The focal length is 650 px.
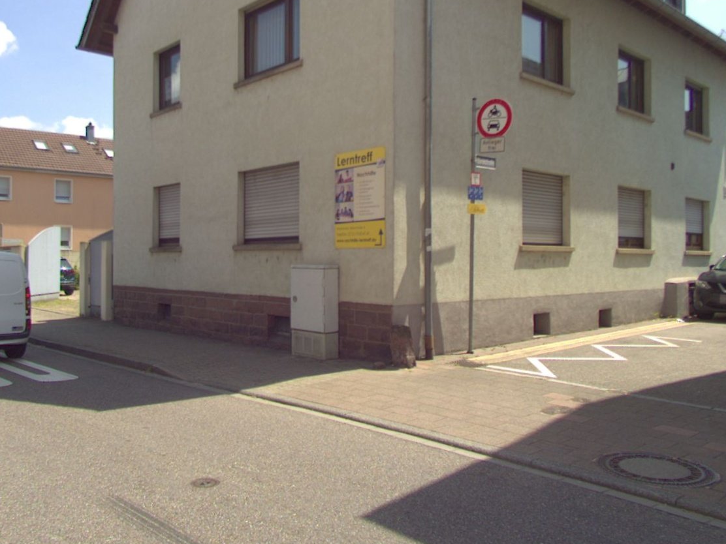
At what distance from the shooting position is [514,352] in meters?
10.2

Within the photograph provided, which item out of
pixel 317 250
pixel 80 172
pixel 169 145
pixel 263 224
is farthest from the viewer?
pixel 80 172

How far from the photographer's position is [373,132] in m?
9.36

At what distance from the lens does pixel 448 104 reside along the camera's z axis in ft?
32.6

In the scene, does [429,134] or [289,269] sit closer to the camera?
[429,134]

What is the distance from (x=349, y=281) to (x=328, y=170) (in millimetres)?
1708

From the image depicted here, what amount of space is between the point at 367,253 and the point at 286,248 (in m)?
1.78

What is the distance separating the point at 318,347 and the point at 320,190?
2.35 metres

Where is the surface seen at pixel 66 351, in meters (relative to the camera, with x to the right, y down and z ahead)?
(-5.46, 1.44, 11.46)

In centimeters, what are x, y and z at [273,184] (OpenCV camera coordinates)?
(-156, -146, 1116)

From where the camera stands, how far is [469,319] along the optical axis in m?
10.3

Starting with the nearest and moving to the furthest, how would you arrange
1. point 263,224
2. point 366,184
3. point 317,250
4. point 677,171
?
point 366,184, point 317,250, point 263,224, point 677,171

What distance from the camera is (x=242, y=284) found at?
37.8 ft

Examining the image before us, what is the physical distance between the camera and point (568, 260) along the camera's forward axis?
41.4ft

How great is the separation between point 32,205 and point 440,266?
1325 inches

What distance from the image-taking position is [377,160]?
9.27 metres

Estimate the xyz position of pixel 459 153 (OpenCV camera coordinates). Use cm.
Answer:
(143, -175, 1015)

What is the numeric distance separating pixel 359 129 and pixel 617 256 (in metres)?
7.14

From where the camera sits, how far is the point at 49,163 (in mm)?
37223

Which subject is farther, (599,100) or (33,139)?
(33,139)

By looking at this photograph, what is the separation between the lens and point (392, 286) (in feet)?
30.0

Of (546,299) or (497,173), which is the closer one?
(497,173)

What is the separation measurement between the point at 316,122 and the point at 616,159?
704cm
